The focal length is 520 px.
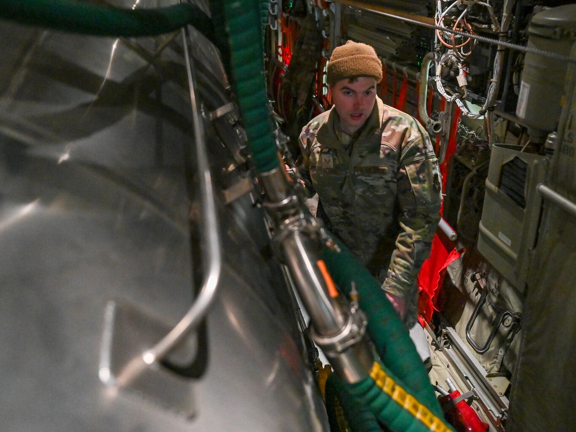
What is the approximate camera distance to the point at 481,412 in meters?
2.82

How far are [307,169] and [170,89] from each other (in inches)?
57.5

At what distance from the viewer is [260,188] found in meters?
1.02

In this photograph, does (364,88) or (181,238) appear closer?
(181,238)

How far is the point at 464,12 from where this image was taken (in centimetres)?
274

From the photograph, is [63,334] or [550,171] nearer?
[63,334]

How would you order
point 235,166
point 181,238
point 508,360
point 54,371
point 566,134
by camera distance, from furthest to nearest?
1. point 508,360
2. point 566,134
3. point 235,166
4. point 181,238
5. point 54,371

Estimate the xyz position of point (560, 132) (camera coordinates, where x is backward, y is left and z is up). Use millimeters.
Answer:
(-1733, -922, 283)

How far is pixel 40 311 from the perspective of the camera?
1.88 feet

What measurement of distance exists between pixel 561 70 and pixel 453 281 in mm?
1825

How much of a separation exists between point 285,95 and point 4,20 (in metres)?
6.31

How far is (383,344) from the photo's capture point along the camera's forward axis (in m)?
0.98

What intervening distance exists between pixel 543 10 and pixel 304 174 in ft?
4.04

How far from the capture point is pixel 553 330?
72.9 inches

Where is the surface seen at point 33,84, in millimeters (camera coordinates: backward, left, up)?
(-792, 391, 203)

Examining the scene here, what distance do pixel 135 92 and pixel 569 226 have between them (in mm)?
1481

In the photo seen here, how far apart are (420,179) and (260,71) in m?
1.34

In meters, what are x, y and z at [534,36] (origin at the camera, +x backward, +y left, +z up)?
(-2.03, -0.99, 0.72)

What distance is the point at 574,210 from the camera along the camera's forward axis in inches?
64.8

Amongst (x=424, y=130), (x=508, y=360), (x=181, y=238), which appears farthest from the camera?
(x=508, y=360)

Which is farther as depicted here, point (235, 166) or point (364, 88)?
point (364, 88)

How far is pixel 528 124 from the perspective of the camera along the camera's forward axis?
217cm

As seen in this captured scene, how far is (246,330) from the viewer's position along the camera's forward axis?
77 cm
